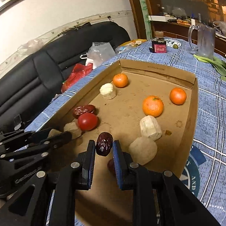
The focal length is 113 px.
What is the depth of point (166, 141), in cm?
14.3
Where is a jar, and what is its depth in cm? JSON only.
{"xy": [159, 45], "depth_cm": 30.9}
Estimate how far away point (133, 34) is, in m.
1.248
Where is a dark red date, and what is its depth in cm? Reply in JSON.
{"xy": [104, 146], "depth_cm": 11.7}
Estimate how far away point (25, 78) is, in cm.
78.7
